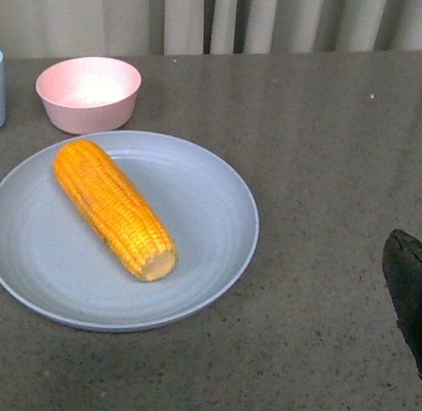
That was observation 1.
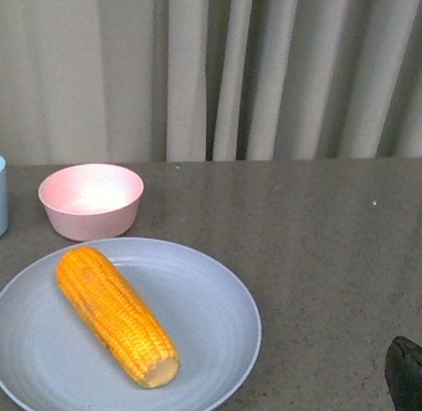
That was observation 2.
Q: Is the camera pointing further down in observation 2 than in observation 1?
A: no
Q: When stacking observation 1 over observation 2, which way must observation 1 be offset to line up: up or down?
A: down
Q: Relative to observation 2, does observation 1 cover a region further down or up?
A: down
